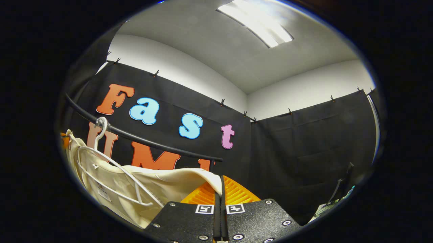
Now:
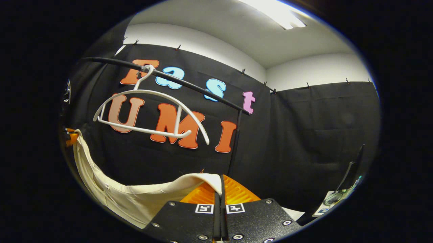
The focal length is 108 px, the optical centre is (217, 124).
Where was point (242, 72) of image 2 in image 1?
[221, 103]
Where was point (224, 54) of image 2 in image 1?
[205, 81]
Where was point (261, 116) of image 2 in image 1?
[242, 149]
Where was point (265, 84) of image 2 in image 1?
[245, 114]
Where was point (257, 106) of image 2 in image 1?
[237, 139]
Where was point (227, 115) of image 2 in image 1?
[205, 151]
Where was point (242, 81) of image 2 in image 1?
[221, 114]
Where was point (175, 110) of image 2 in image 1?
[149, 149]
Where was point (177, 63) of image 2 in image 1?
[153, 93]
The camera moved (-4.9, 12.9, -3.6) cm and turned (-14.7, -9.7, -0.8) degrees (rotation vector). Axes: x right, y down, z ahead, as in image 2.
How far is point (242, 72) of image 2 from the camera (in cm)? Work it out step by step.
In image 1: (221, 103)
Lens distortion: too large to triangulate
Estimated depth ~ 111.4 cm
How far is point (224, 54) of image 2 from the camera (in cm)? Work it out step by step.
In image 1: (205, 81)
Lens distortion: too large to triangulate
Estimated depth ~ 187.0 cm
